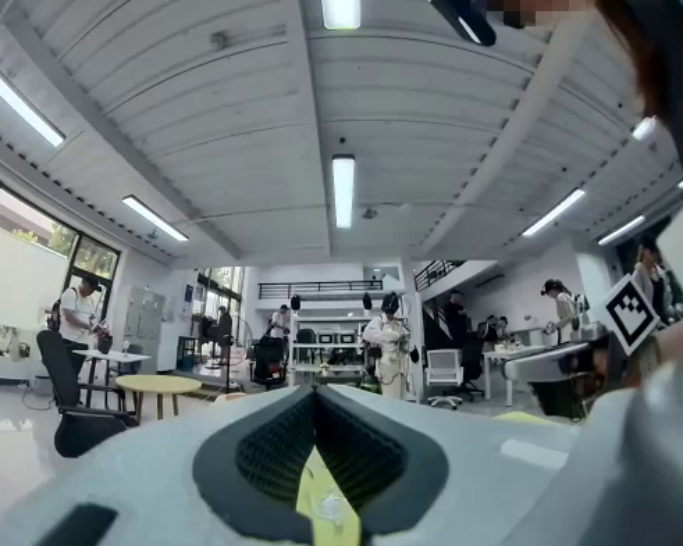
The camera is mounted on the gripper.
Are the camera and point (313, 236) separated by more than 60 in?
yes
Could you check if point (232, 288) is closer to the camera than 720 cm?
yes
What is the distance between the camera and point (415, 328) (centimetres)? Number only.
358.4
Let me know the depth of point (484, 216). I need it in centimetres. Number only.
313.7
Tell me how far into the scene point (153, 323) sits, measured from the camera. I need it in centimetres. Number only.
301.7
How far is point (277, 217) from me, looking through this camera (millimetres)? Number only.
3051
